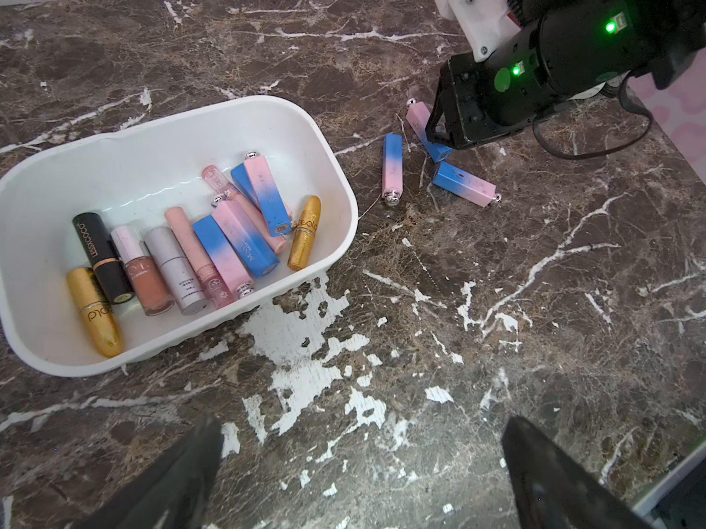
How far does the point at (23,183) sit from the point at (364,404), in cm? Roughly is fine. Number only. 31
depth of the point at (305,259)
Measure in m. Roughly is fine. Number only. 0.28
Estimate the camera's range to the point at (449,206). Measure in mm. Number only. 343
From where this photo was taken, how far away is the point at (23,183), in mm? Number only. 227
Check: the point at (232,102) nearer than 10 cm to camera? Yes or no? No.
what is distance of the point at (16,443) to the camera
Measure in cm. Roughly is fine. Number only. 23
